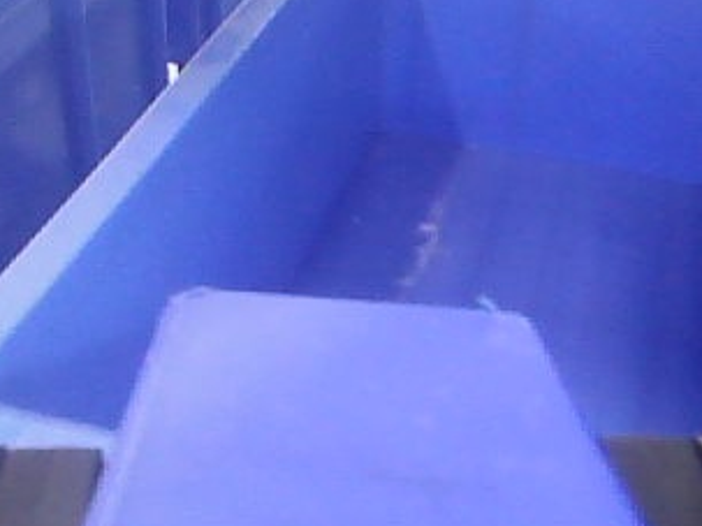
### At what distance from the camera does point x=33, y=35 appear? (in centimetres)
56.4 centimetres.

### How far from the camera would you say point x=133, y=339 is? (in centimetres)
42.3 centimetres.

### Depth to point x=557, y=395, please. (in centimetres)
9.6 centimetres.

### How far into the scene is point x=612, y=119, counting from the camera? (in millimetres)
680 millimetres.

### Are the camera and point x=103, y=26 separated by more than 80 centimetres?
No.

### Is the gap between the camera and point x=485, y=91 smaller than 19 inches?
No.

